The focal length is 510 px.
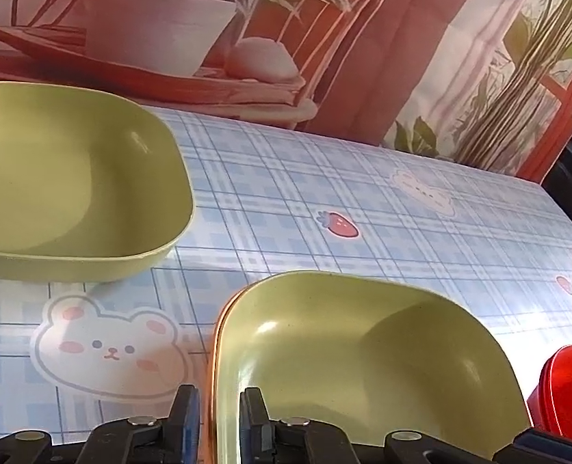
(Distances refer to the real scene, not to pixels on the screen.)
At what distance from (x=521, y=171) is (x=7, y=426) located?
32.52 inches

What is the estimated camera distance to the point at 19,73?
1.343 ft

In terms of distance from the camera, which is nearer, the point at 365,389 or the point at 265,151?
the point at 365,389

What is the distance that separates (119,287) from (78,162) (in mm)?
92

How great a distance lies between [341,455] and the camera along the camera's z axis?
8.6 cm

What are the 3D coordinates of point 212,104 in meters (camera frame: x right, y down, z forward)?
(-0.074, -0.133, 0.516)

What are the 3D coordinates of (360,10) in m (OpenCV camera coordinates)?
(0.085, -0.237, 0.509)

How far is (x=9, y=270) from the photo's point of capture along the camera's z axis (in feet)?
0.611

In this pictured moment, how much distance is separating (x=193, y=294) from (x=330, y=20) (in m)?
0.374

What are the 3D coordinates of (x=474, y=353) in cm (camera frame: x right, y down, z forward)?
(9.1, 5.5, 22.7)

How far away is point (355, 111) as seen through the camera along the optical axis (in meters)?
0.620

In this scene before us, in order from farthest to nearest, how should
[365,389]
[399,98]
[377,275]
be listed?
[399,98], [377,275], [365,389]

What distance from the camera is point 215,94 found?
511mm

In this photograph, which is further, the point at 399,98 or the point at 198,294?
the point at 399,98

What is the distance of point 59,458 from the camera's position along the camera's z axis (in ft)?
0.269

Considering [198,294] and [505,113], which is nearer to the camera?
[198,294]

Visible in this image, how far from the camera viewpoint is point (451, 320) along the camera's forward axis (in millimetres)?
235

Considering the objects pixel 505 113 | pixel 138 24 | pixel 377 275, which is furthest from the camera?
pixel 505 113

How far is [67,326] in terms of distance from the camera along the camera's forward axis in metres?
0.202

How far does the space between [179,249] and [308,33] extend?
0.336m

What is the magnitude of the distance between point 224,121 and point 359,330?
0.233 metres

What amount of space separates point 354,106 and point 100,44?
1.031ft

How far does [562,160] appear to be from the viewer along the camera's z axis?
0.910 metres
